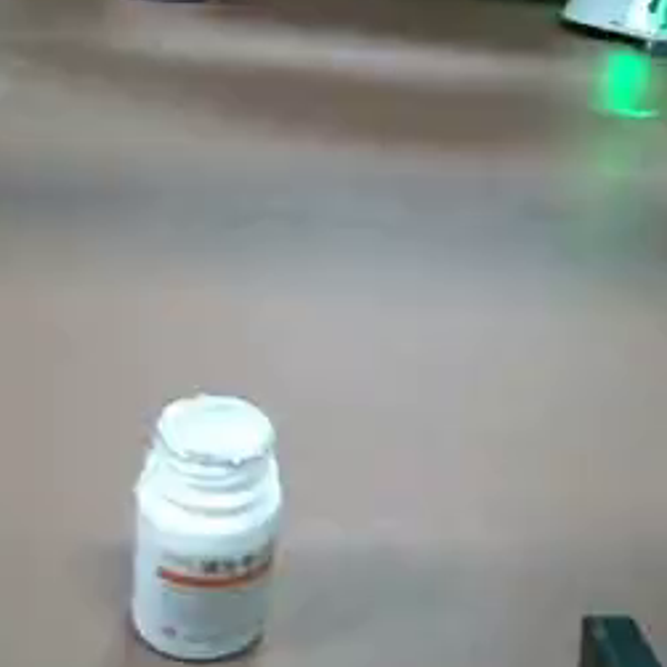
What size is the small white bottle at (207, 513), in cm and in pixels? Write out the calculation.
Physical size ≈ 6.1 cm
Endpoints: (202, 658), (212, 398)
Apparent size = √((212 - 202)² + (658 - 398)²) = 260 px
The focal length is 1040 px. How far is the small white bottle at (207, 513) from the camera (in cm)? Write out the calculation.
Distance from the camera = focal length · physical size / apparent size = 1040 · 6.1 / 260 = 24.4 cm
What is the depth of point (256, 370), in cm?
37.5
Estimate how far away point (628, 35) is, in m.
1.14
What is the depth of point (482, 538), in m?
0.30
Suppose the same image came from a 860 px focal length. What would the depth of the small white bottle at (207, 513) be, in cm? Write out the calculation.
Distance from the camera = focal length · physical size / apparent size = 860 · 6.1 / 260 = 20.2 cm
